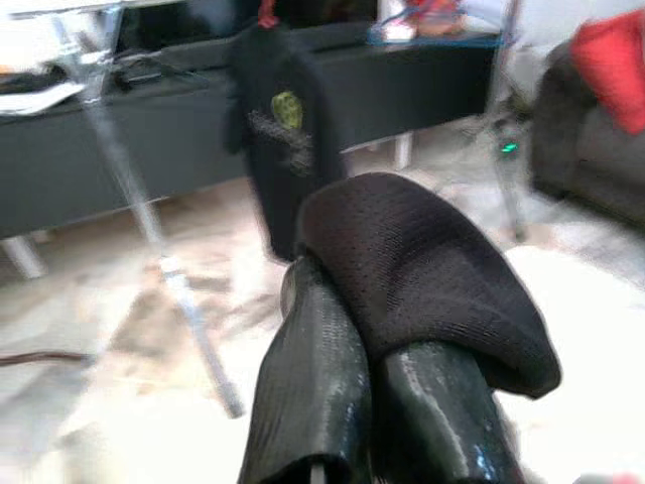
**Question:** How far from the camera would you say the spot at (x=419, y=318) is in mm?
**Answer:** 61 mm

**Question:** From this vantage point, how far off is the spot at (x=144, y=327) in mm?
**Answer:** 1095 mm

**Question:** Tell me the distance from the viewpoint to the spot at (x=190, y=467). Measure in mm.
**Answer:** 821 mm

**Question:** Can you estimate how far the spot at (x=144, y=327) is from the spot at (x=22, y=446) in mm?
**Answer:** 346 mm

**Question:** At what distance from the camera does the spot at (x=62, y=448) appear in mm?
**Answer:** 866 mm

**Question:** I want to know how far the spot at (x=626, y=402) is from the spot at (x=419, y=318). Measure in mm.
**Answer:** 1071 mm

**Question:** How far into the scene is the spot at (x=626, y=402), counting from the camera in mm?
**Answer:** 862 mm

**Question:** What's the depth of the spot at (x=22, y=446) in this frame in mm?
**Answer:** 875 mm

